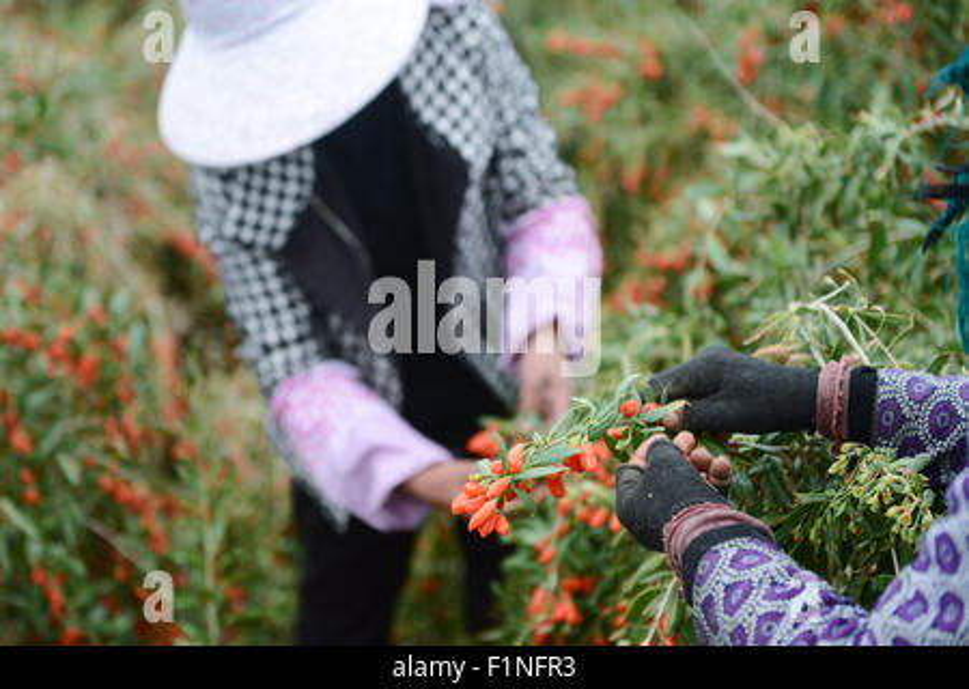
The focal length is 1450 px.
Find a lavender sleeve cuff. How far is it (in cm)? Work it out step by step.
Location: (354, 444)
Edges: (291, 377), (420, 519)
Size in the image = √((420 − 291)² + (519 − 377)²) = 192 px
True size ≈ 27.1 cm
Distance = focal length × true size ÷ size in the image = 1450 × 27.1 ÷ 192 = 204.7 cm
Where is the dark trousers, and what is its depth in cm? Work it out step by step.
Location: (371, 578)
Edges: (302, 578), (496, 578)
Size in the image = 496 − 302 = 194 px
True size ≈ 31.1 cm
Distance = focal length × true size ÷ size in the image = 1450 × 31.1 ÷ 194 = 232.4 cm
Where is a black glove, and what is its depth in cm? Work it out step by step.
Location: (741, 392)
Edges: (651, 382), (817, 401)
Size in the image = √((817 − 651)² + (401 − 382)²) = 167 px
True size ≈ 18.4 cm
Distance = focal length × true size ÷ size in the image = 1450 × 18.4 ÷ 167 = 159.8 cm
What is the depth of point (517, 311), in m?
2.146
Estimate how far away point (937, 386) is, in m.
1.567
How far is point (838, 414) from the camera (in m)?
1.576
